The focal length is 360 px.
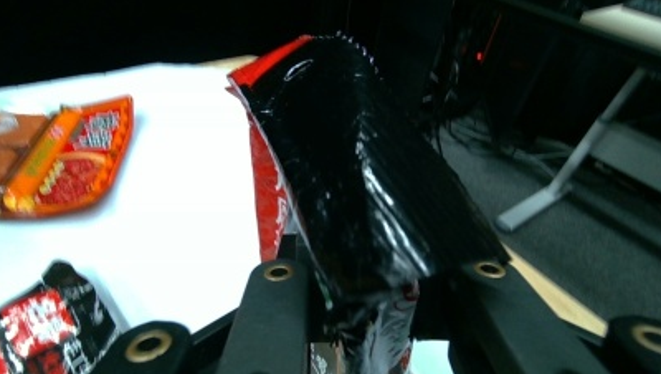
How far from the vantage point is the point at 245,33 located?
1.446 meters

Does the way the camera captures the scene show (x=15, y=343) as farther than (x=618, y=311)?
No

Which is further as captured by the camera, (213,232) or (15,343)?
(213,232)

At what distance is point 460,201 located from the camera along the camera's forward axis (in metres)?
0.074

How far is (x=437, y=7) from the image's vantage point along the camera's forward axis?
4.480 ft

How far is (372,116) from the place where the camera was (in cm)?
8.3

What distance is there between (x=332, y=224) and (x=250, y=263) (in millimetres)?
265

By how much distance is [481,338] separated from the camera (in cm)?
6.1

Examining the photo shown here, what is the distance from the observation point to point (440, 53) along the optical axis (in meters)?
1.588

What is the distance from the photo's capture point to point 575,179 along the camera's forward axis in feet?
5.515

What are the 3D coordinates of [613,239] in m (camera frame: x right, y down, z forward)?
(1.124, 0.207, 1.404)

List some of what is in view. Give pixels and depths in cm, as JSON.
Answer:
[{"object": "packet", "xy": [356, 179], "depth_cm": 7.4}]

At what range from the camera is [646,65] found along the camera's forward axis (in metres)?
0.751

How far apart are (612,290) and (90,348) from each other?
150.5 centimetres

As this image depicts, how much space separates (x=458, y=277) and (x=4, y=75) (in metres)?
1.517

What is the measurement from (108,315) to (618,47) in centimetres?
101.7

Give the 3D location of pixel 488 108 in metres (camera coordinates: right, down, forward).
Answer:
(0.815, -0.405, 1.843)

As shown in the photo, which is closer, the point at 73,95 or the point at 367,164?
the point at 367,164
